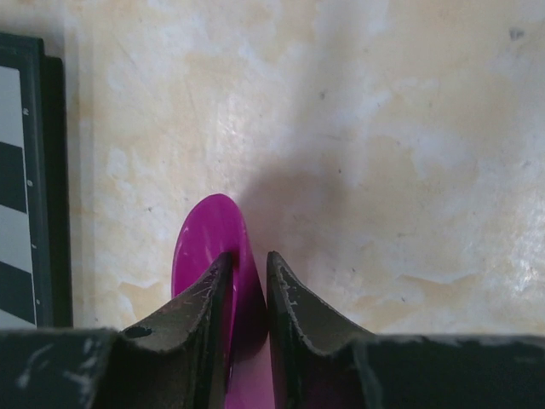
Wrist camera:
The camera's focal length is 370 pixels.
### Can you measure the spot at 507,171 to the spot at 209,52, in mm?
About 122 millimetres, straight-line.

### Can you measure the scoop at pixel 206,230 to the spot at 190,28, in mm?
About 85 millimetres, straight-line.

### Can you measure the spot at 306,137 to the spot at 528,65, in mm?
About 77 millimetres, straight-line.

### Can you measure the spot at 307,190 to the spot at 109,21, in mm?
About 118 millimetres, straight-line.

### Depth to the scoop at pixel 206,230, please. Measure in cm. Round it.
14 centimetres from the camera.

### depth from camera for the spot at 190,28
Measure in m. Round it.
I'd estimate 0.15 metres.

